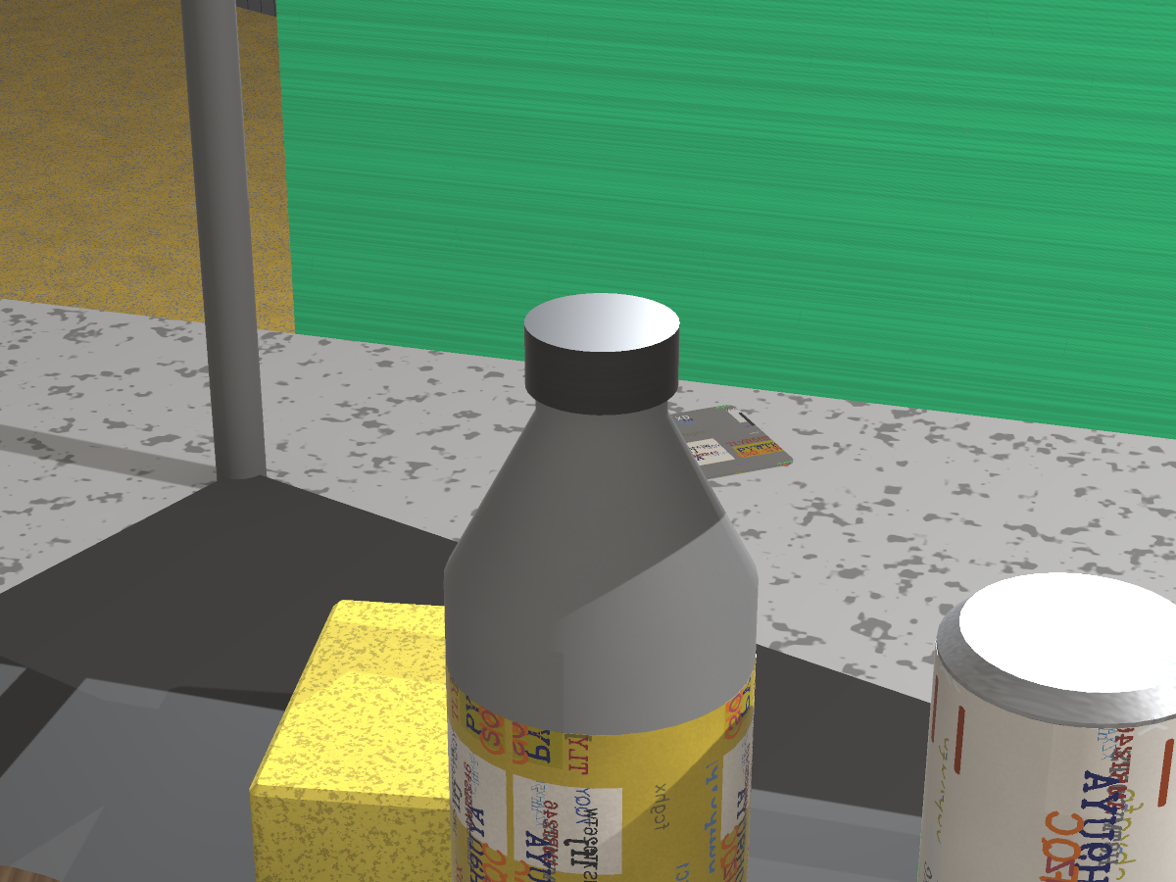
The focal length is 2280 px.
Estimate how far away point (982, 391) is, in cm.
119.1
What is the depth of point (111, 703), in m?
0.657
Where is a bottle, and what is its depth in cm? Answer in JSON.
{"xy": [600, 627], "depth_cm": 43.4}
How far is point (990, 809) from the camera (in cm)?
42.2
